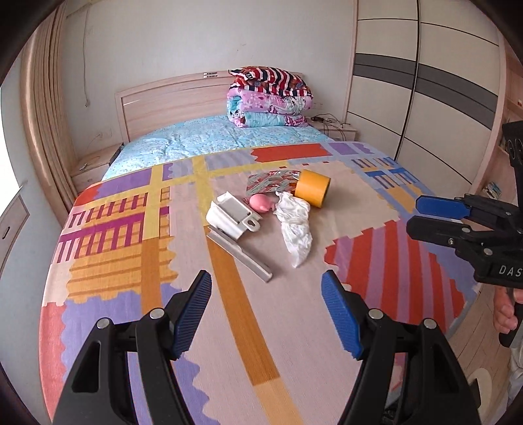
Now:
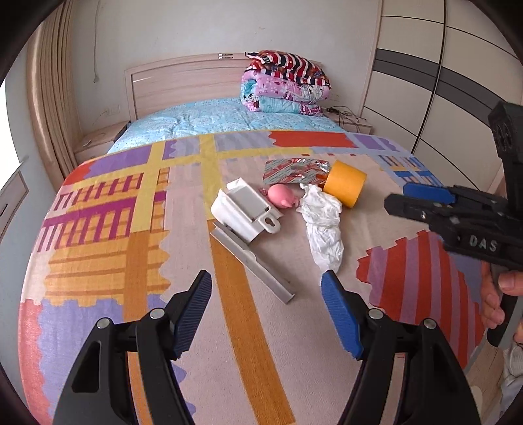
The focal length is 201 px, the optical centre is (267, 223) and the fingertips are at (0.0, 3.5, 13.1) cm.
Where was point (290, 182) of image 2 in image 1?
[267, 191]
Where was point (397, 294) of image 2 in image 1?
[363, 273]
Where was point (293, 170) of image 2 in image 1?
[270, 182]
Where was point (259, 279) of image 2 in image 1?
[245, 265]
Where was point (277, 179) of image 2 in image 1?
[257, 190]
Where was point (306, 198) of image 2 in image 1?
[281, 203]
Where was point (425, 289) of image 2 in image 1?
[392, 269]
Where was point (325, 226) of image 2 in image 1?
[296, 222]
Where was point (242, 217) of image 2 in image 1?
[230, 221]
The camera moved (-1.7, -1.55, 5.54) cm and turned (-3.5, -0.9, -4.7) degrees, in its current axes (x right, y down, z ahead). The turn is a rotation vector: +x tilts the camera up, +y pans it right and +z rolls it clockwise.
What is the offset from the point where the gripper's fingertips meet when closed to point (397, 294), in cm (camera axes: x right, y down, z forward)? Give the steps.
Match in image 1: (363, 273)
Lens distortion: too large to triangulate
Estimated depth ≈ 16.0 cm
Right of the camera ≈ 13.0 cm
Down from the camera ≈ 7.0 cm
Offset = (right, down, depth) - fingertips = (13.0, 7.0, 16.0) - (0.0, 3.5, 13.1) = (13.0, 3.5, 2.9) cm
If I closed now, would that point be between the fingertips? no
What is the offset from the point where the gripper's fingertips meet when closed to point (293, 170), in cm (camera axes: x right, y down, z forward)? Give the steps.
Match in image 1: (270, 182)
Lens distortion: small
Corrected for the turn = (270, 182) rotated by (3.5, 0.9, 4.7) degrees = (277, 170)
Shift in x = 277 - 293 = -16 px
Pixels from centre = 277 - 267 = 10 px
Depth = (focal length * move right - pixels from centre * move ahead) / shift = (201 * (-1.7) - 10 * 5.54) / (-16) = (-341.7 - 55.4) / (-16) = -397.1 / (-16) = 24.8 cm
Right of the camera ≈ 3.3 cm
Down from the camera ≈ -6.7 cm
Offset = (right, down, depth) - fingertips = (3.3, -6.7, 24.8) - (0.0, 3.5, 13.1) = (3.3, -10.2, 11.7) cm
If I closed now, would that point be between the fingertips? no
